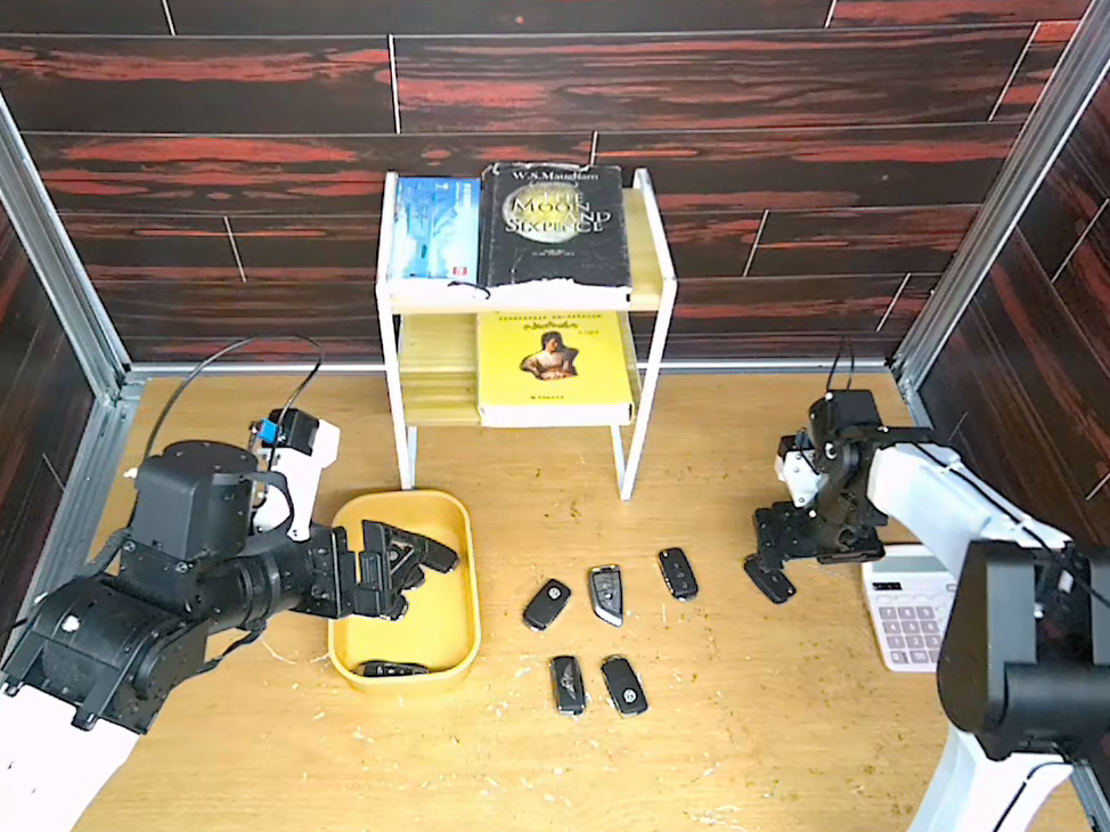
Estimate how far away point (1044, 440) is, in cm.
97.6
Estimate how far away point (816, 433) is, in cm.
84.0
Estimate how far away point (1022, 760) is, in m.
0.543
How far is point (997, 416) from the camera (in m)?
1.065
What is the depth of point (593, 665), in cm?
94.3
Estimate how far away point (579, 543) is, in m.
1.057
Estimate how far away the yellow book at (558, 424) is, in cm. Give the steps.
Endpoints: (482, 426), (634, 422)
Actual span ≈ 17.1 cm
Span in the image = √((634 - 482)² + (426 - 422)²) = 152 px
Focal length ≈ 840 px
Depth = focal length · actual span / span in the image = 840 · 17.1 / 152 = 94.5 cm
